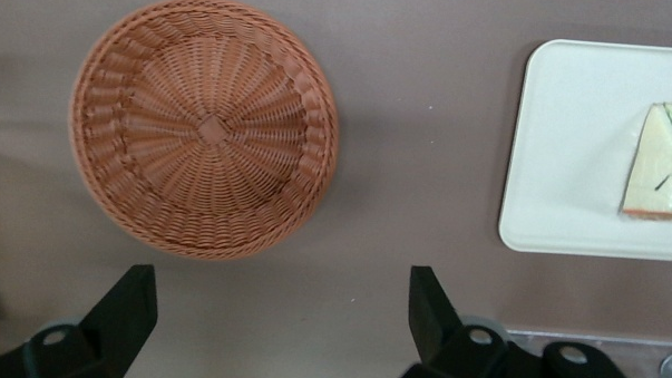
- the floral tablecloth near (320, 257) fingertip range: floral tablecloth not visible
- basket position in the image: (210, 129)
